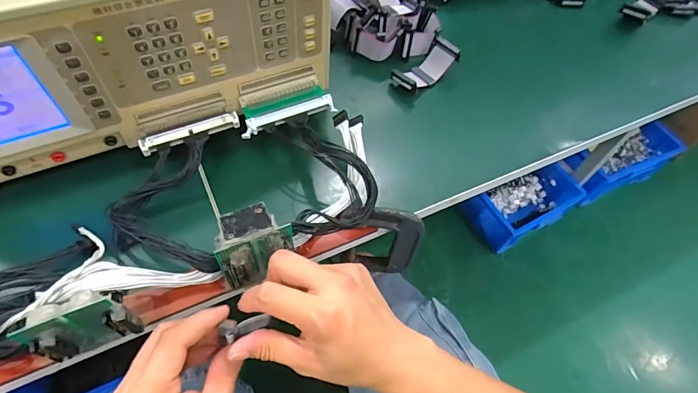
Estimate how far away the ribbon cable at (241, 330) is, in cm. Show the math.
Opposite edges: (221, 338), (270, 315)
True span ≈ 4.1 cm
Span in the image = √((270 − 221)² + (338 − 315)²) = 54 px
Focal length ≈ 410 px
Depth = focal length × true span ÷ span in the image = 410 × 4.1 ÷ 54 = 31.1 cm
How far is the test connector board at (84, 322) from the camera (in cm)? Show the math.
Opposite edges: (12, 346), (124, 304)
True span ≈ 9.3 cm
Span in the image = √((124 − 12)² + (346 − 304)²) = 120 px
Depth = focal length × true span ÷ span in the image = 410 × 9.3 ÷ 120 = 31.8 cm
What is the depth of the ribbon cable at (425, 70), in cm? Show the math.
Opposite edges: (396, 86), (451, 43)
True span ≈ 9.3 cm
Span in the image = √((451 − 396)² + (86 − 43)²) = 70 px
Depth = focal length × true span ÷ span in the image = 410 × 9.3 ÷ 70 = 54.5 cm
